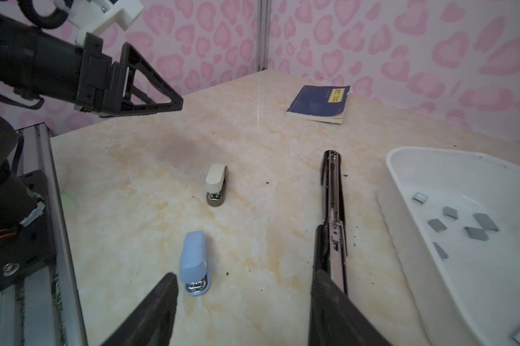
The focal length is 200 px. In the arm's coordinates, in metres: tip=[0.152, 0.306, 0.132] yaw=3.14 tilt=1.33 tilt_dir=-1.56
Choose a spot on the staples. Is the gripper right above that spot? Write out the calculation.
Staples: at (476, 234)
Where the gripper would land: below the image
Offset right in the image ~ 0.286 m
Offset up in the image ~ 0.095 m
Image right, in the arm's axes = (cos(yaw), sin(yaw)) = (cos(3.14), sin(3.14)) = (-1.000, 0.002)
Image up, in the arm's axes = (-sin(yaw), cos(yaw)) = (-0.002, -1.000)
Move = offset right * image right + offset up * image up = 0.286 * (-1.000, 0.002) + 0.095 * (-0.002, -1.000) = (-0.286, -0.094) m
New position = tip + move = (0.152, 0.306) + (-0.286, -0.094) = (-0.134, 0.212) m
Length of the move = sqrt((-0.286)**2 + (-0.094)**2) = 0.301 m
Lined up (within 0.02 m)? 0.301 >= 0.02, so no
